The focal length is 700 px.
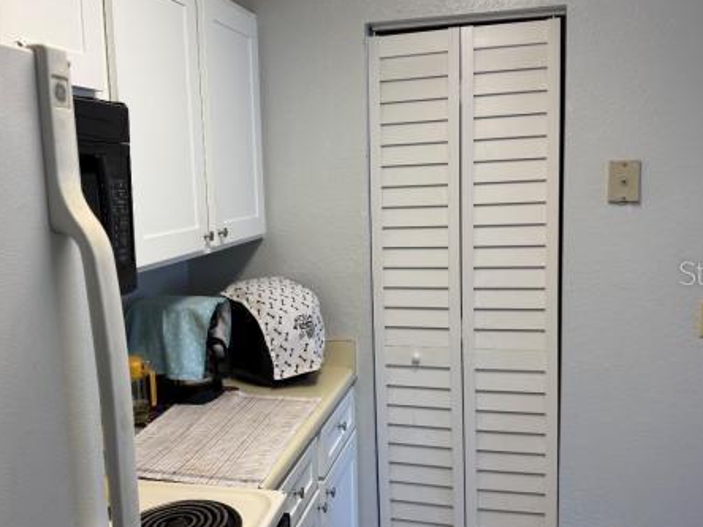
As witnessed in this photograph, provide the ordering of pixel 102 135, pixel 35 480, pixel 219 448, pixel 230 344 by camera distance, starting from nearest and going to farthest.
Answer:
pixel 35 480
pixel 102 135
pixel 219 448
pixel 230 344

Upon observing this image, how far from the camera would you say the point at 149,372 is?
1.86 m

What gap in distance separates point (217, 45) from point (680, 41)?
1.29 metres

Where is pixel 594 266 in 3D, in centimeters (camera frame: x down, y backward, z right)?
(1, -212, 72)

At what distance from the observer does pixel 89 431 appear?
63 centimetres

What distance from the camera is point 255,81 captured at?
2246 mm

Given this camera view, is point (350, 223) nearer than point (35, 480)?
No

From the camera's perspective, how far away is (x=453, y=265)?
2231 millimetres

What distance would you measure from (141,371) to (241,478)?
51 centimetres

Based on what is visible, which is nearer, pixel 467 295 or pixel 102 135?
pixel 102 135

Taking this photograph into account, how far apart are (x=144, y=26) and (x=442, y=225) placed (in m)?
1.08

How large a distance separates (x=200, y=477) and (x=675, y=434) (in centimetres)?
145

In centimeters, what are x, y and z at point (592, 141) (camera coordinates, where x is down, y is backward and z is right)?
(-35, -208, 70)

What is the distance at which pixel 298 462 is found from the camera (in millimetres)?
1684

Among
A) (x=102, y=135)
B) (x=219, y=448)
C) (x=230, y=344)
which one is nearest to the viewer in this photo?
(x=102, y=135)

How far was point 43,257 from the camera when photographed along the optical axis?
57cm

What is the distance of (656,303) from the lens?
210 centimetres

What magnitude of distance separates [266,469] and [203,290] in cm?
105

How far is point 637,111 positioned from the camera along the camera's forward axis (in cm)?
204

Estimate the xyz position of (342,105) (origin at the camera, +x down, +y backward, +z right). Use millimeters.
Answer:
(-506, -2246, -29)

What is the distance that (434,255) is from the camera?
2.24m

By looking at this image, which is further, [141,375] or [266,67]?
[266,67]

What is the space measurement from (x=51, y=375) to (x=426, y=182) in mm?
1749
